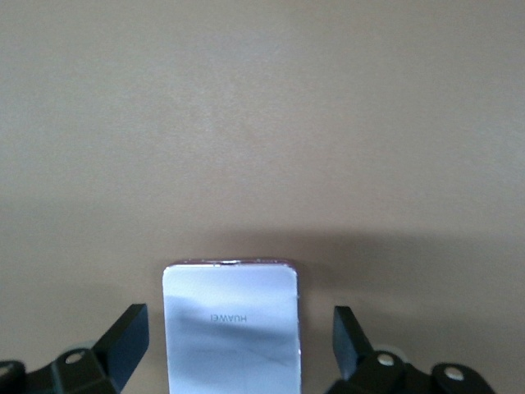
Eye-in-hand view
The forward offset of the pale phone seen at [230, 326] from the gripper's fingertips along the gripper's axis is 0.008 m.
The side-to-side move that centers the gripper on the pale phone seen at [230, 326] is 0.008 m left.
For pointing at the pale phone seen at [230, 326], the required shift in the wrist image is down.
